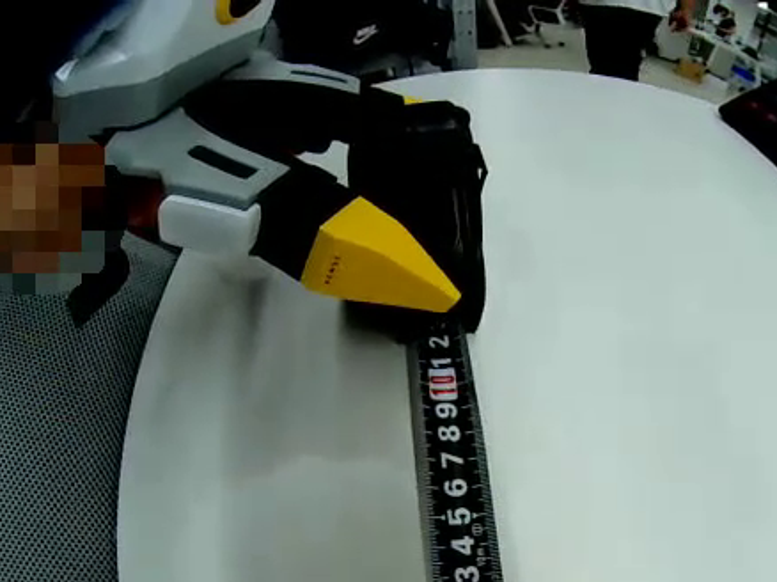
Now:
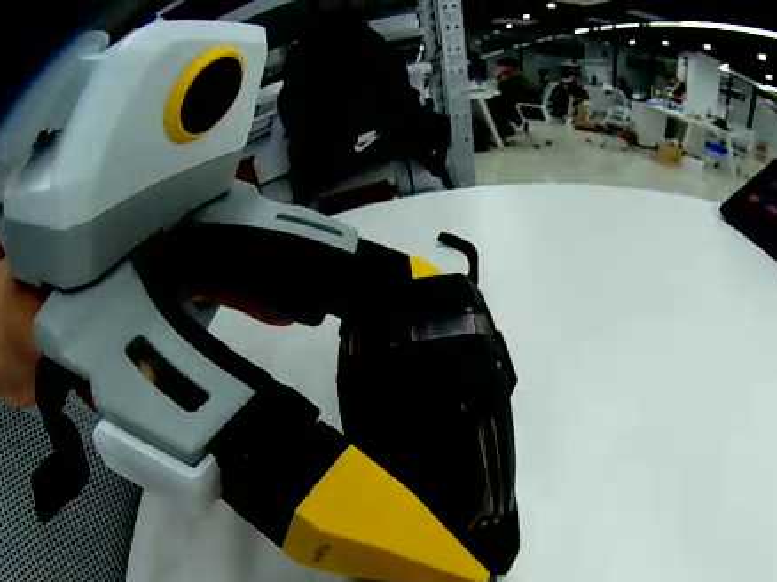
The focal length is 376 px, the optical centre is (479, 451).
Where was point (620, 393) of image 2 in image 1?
[593, 223]
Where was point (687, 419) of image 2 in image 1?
[655, 251]
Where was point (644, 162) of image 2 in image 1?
[663, 72]
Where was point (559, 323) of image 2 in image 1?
[543, 171]
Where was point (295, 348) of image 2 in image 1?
hidden
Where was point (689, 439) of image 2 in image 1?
[656, 265]
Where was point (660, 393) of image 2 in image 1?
[632, 228]
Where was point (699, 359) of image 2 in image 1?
[673, 211]
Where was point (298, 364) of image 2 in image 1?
hidden
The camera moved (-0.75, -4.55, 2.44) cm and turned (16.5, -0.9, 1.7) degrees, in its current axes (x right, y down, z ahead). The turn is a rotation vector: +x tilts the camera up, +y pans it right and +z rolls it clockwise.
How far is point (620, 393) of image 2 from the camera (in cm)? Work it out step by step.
Same point in image 1: (593, 223)
Lens distortion: too large to triangulate
Depth by eye ≈ 18.2 cm
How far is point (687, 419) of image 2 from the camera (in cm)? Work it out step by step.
Same point in image 1: (655, 251)
Lens distortion: too large to triangulate
Depth by eye ≈ 17.2 cm
